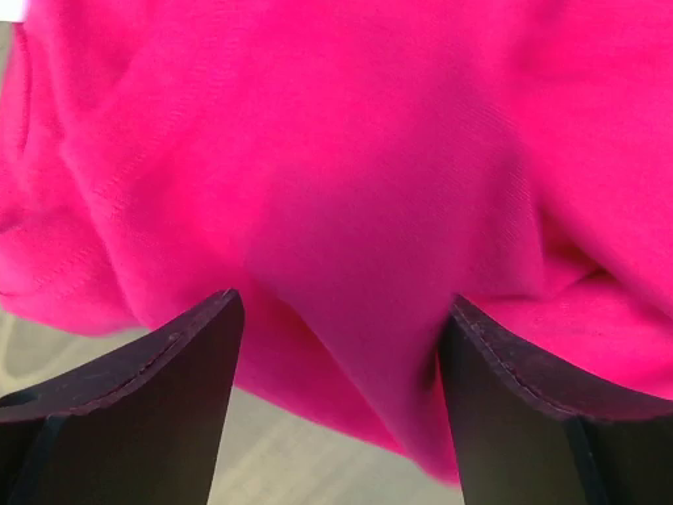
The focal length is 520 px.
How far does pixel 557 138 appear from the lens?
12.8 cm

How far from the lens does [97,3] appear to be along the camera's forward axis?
145mm

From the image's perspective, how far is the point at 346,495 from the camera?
8.20 inches

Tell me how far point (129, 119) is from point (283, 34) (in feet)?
0.161

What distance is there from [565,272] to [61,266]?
14.9 cm

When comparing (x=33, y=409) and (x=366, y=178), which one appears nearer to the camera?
(x=33, y=409)

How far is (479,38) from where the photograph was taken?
0.406 ft

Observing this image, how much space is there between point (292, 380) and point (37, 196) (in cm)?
9.6

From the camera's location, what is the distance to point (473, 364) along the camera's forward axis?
103 mm

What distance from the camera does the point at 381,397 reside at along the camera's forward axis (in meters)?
0.141

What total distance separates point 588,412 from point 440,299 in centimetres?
7.4

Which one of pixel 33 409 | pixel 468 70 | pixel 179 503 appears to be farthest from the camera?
pixel 468 70

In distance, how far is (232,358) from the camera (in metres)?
0.146

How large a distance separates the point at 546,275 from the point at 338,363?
0.203ft

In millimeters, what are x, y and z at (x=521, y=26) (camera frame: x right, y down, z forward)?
(46, -57, 125)

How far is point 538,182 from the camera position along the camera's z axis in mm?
128

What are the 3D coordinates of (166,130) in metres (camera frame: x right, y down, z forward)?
(-0.047, -0.034, 0.144)

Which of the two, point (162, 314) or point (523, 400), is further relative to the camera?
point (162, 314)

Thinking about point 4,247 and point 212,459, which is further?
point 4,247

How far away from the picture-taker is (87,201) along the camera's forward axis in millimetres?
150

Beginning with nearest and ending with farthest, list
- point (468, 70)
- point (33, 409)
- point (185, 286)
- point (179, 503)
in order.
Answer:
point (33, 409)
point (179, 503)
point (468, 70)
point (185, 286)

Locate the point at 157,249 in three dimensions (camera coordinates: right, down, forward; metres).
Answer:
(-0.051, -0.001, 0.148)
